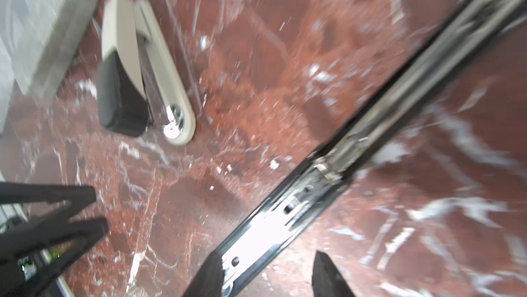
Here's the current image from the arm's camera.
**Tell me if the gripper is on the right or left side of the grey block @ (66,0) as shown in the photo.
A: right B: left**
A

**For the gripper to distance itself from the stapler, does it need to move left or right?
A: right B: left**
A

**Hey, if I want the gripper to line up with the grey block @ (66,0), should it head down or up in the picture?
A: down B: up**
B

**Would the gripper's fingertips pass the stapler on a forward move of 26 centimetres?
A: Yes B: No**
A

